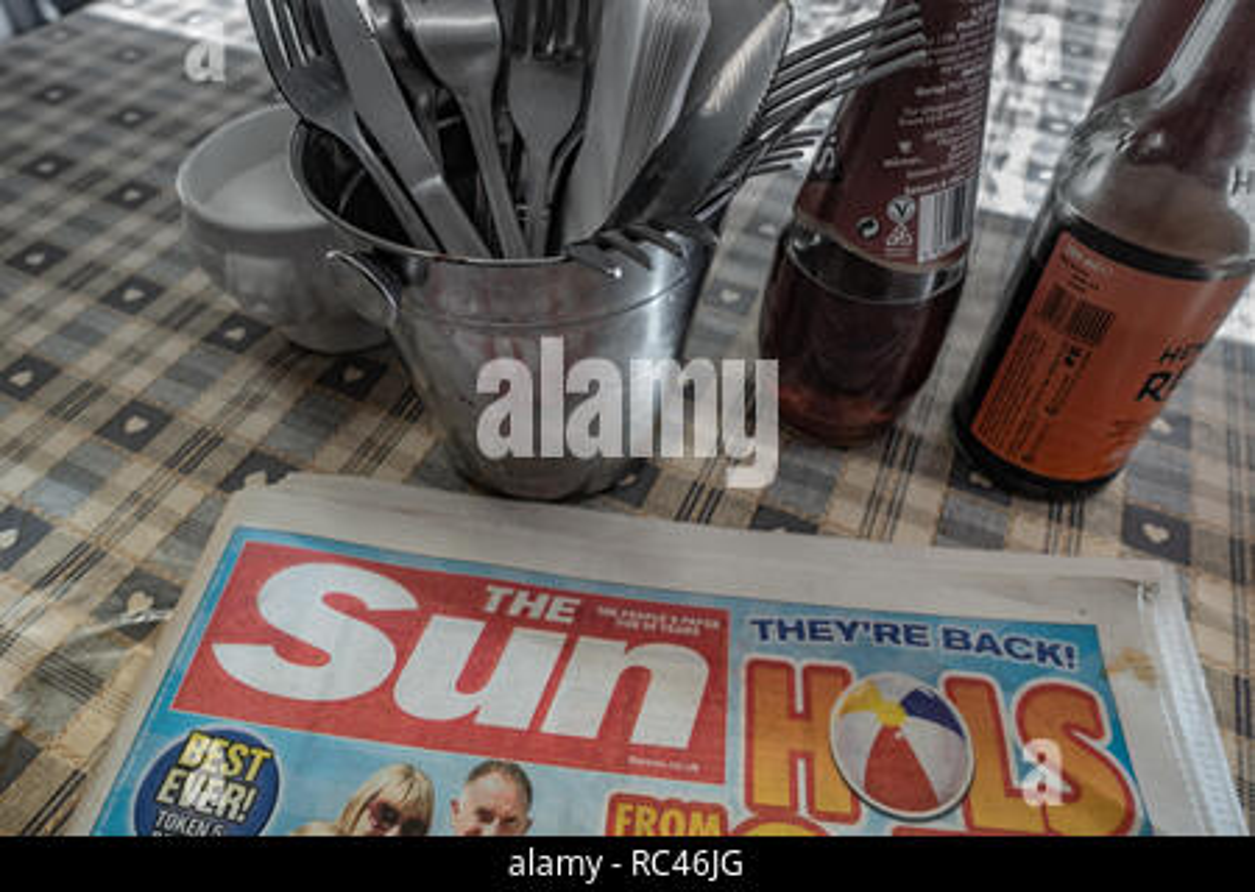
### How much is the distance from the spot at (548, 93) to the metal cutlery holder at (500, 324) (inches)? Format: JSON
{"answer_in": 3.1}

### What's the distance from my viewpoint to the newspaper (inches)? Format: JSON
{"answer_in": 10.8}

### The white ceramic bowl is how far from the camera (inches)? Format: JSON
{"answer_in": 12.0}

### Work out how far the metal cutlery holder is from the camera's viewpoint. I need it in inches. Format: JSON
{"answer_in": 10.0}

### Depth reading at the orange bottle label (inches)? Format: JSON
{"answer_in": 11.0}

